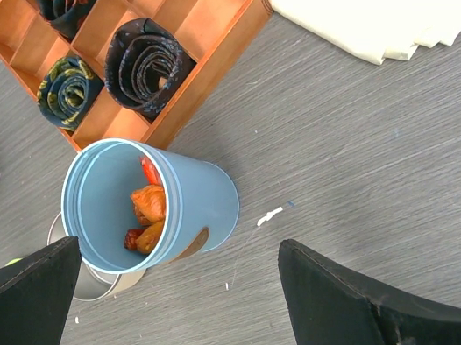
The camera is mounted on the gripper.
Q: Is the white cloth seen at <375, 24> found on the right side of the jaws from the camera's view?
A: Yes
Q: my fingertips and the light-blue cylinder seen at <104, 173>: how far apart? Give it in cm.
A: 17.8 centimetres
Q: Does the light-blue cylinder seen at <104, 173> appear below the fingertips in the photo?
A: No
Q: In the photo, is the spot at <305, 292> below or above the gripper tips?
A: Below
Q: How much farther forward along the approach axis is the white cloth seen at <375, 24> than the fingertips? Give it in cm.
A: 23.4 centimetres
